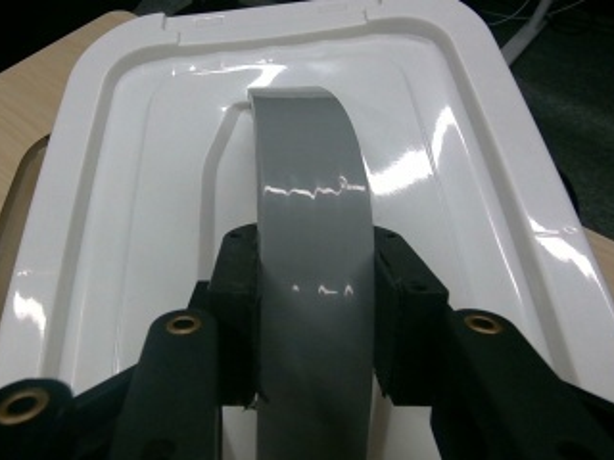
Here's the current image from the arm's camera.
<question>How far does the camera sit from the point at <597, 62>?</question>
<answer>170.2 cm</answer>
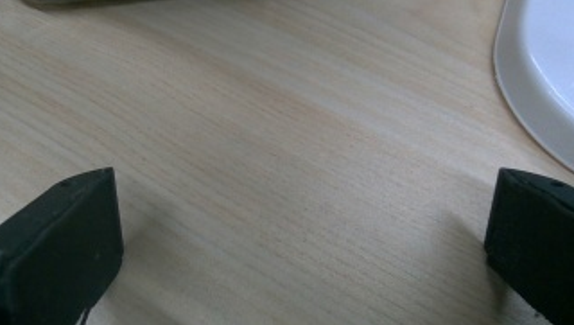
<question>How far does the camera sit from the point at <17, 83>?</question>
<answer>11.7 cm</answer>
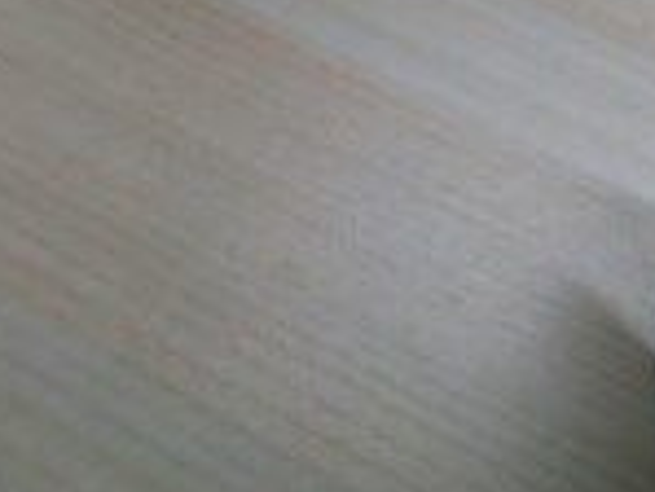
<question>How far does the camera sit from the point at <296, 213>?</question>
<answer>10.7 cm</answer>
